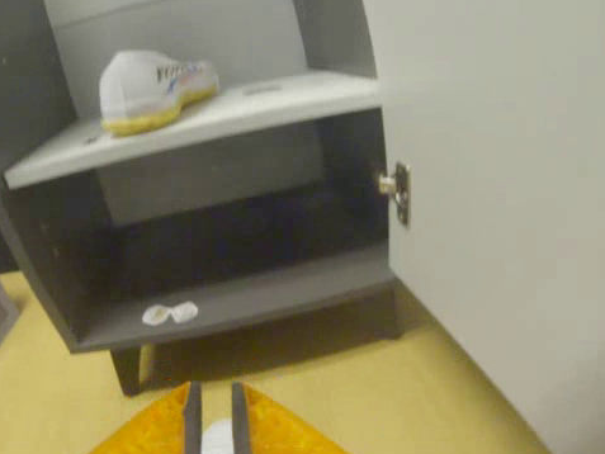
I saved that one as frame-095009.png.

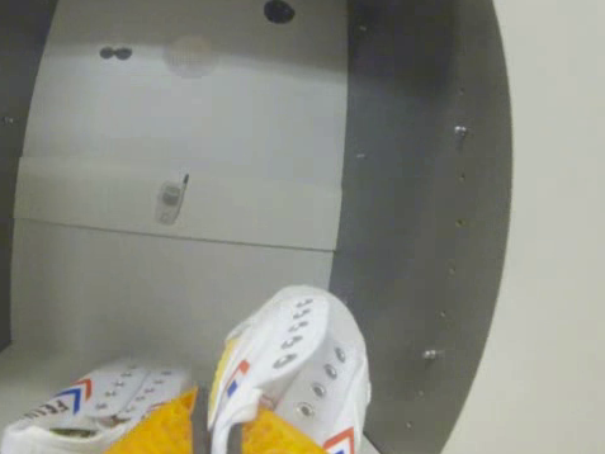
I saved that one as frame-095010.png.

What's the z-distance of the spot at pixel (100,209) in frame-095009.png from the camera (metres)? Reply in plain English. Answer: Close to 0.526 metres.
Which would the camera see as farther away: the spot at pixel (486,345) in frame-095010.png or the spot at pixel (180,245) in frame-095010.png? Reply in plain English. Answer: The spot at pixel (180,245) in frame-095010.png is deeper.
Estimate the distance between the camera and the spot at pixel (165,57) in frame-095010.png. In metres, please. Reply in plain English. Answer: Maybe 0.372 metres.
